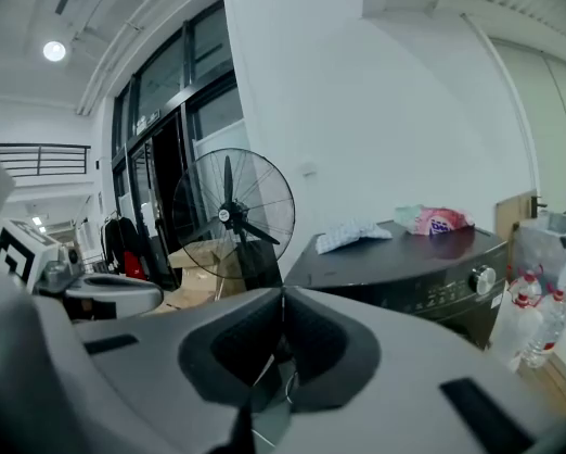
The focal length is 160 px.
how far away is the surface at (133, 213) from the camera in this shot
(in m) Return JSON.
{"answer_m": 2.302}
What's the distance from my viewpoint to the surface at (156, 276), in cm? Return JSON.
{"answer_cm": 243.7}
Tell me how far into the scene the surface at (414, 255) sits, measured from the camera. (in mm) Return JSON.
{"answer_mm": 356}
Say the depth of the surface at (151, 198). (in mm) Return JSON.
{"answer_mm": 2065}
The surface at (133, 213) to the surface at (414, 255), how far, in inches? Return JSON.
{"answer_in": 140.5}
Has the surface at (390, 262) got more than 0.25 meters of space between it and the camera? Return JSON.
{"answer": true}
